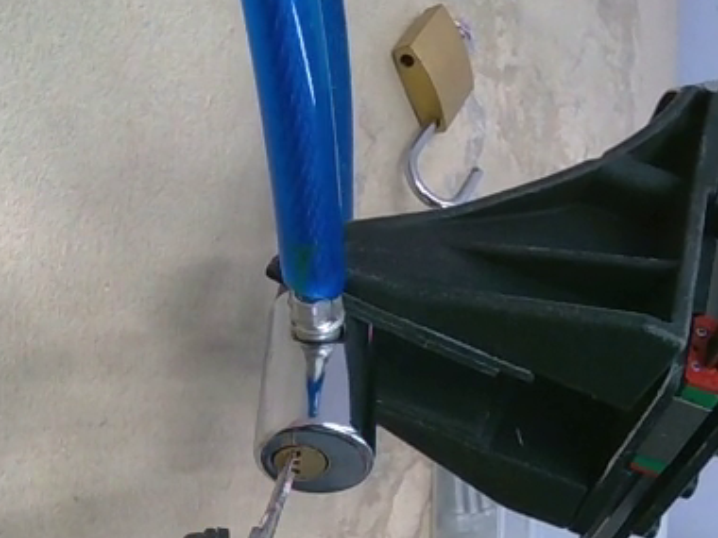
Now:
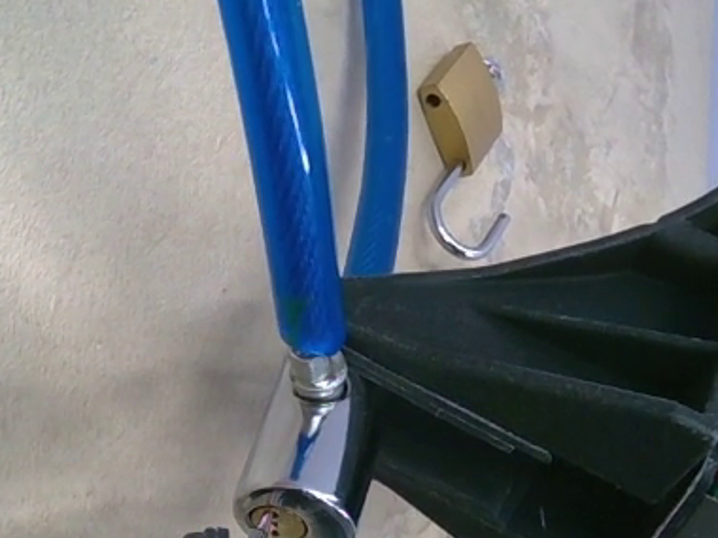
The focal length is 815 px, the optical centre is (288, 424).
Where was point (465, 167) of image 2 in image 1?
[439, 124]
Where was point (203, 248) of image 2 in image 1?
[197, 199]
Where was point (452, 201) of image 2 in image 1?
[427, 156]
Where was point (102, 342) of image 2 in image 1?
[110, 285]
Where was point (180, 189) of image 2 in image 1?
[175, 145]
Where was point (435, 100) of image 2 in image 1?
[408, 60]
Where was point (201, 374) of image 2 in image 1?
[199, 317]
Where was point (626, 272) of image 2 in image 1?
[584, 206]
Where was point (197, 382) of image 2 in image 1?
[196, 324]
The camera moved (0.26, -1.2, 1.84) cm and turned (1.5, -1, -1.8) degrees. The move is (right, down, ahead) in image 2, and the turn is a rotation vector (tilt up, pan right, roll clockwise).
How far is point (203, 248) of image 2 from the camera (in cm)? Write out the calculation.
Same point in image 1: (197, 199)
Lens distortion: small
With the camera's turn undone = (197, 199) rotated by (-1.5, 1, 1.8) degrees = (219, 220)
Shift in y = 220 - 248 = -28 px
Pixels from centre = 220 - 424 = -204 px
Depth = (focal length · move down - pixels from centre · move ahead) / shift = (815 · (-1.2) - (-204) · 1.84) / (-28) = (-978 - (-375.36)) / (-28) = -602.64 / (-28) = 21.5 cm
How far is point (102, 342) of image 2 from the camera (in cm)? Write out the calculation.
Same point in image 1: (110, 285)
Lens distortion: small
With the camera's turn undone = (110, 285) rotated by (-1.5, 1, 1.8) degrees = (130, 302)
Shift in y = 302 - 342 = -40 px
Pixels from centre = 302 - 424 = -122 px
Depth = (focal length · move down - pixels from centre · move ahead) / shift = (815 · (-1.2) - (-122) · 1.84) / (-40) = (-978 - (-224.48)) / (-40) = -753.52 / (-40) = 18.8 cm
